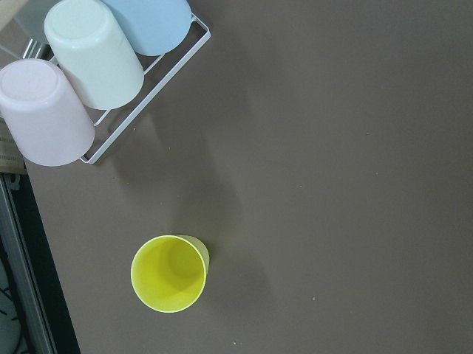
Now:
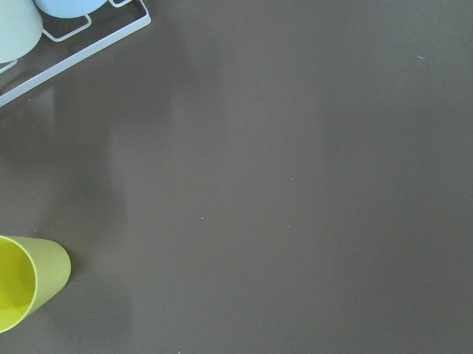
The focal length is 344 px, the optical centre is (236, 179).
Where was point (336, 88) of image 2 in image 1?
[386, 44]
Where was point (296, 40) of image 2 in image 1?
[339, 13]
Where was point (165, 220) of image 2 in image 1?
[271, 196]
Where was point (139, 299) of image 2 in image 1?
[269, 264]
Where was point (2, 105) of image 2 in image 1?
[114, 140]
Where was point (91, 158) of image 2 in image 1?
[197, 162]
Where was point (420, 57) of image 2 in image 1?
out of view
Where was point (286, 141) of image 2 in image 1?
[354, 102]
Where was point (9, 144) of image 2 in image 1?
[129, 169]
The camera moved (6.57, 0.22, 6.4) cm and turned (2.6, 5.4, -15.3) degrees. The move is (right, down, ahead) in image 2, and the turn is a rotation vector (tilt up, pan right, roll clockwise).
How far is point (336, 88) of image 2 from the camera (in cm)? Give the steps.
In image 1: (386, 44)
Lens distortion: small
Without the rotation = (386, 44) rotated by (-2.6, -5.4, 15.3) degrees = (374, 104)
Disparity in x = 374 - 336 = 38 px
Pixels from centre = 374 - 236 = 138 px
Depth = (focal length * move right - pixels from centre * move ahead) / disparity = (344 * 6.57 - 138 * 6.4) / 38 = (2260.08 - 883.2) / 38 = 1376.88 / 38 = 36.2 cm
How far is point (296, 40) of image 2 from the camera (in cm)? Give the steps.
In image 1: (339, 13)
Lens distortion: small
Without the rotation = (339, 13) rotated by (-2.6, -5.4, 15.3) degrees = (339, 63)
Disparity in x = 339 - 296 = 43 px
Pixels from centre = 339 - 236 = 103 px
Depth = (focal length * move right - pixels from centre * move ahead) / disparity = (344 * 6.57 - 103 * 6.4) / 43 = (2260.08 - 659.2) / 43 = 1600.88 / 43 = 37.2 cm
